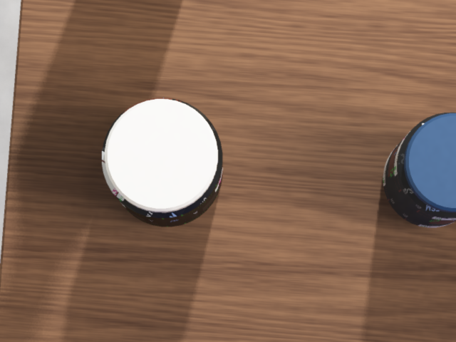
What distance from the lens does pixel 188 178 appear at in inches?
46.74

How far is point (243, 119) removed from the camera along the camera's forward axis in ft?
4.33

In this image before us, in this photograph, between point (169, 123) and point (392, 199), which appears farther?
point (392, 199)

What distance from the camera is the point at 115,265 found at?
131.0 cm

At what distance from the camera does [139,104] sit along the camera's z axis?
46.98 inches

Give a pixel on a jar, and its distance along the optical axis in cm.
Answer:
(163, 162), 118.8 cm

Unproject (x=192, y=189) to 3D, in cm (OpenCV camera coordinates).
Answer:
(-2.4, 1.3, 118.6)

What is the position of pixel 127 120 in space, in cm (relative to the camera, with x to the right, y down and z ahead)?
(-6.9, -3.5, 119.1)

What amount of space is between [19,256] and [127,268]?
0.273ft

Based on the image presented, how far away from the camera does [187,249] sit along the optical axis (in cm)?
131.2

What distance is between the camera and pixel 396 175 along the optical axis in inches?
47.74

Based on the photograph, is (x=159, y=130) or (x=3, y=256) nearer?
(x=159, y=130)

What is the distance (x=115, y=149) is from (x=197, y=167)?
0.06m

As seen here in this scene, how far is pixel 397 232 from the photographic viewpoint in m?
1.31

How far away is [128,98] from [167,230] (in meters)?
0.11

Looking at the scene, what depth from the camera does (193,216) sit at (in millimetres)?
1268

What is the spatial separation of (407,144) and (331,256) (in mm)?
153
